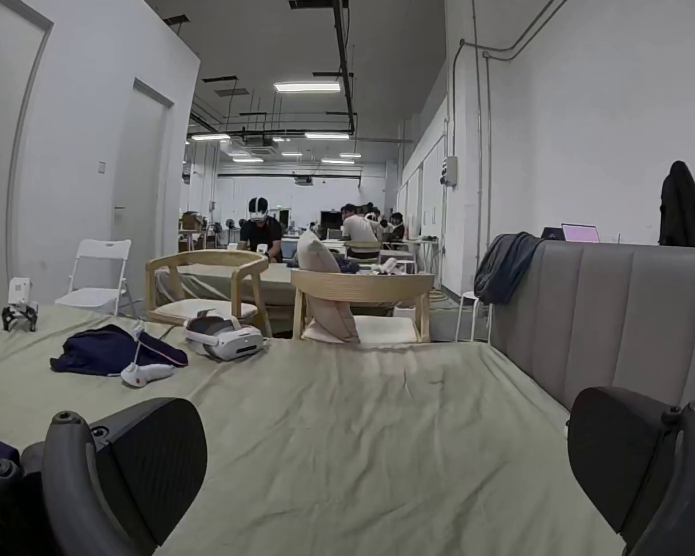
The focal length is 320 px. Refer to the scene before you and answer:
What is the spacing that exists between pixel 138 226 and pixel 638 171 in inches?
173.79

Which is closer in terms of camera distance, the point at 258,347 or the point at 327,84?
the point at 258,347

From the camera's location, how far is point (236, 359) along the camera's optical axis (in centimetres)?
90.8

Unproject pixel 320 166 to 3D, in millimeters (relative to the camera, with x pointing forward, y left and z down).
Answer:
(7131, 646, -2539)

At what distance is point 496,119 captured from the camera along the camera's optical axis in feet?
10.74

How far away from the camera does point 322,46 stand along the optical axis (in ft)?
18.64

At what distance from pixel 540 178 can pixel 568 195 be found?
56.0cm

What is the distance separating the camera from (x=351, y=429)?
1.958 ft

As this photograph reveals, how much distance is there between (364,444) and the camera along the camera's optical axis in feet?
1.79

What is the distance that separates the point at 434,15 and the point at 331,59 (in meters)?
2.60

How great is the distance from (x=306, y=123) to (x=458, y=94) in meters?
4.80

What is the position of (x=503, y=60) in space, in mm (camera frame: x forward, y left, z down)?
(3110, -1906, -2697)

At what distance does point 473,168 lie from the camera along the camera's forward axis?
3464 millimetres

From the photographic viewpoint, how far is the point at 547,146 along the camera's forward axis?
2.59 meters

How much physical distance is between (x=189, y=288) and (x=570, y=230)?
101.96 inches

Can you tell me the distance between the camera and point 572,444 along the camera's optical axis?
0.08 m

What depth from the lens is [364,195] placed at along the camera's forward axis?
7116 millimetres

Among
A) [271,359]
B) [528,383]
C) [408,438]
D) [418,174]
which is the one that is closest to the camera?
[408,438]

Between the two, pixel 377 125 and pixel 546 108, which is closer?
pixel 546 108

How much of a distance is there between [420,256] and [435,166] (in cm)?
159.6

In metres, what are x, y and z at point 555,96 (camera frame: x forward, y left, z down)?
(2.305, -1.946, -1.685)

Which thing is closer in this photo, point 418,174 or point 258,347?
point 258,347

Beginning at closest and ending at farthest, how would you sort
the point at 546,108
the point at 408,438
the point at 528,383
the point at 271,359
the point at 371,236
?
1. the point at 408,438
2. the point at 528,383
3. the point at 271,359
4. the point at 546,108
5. the point at 371,236
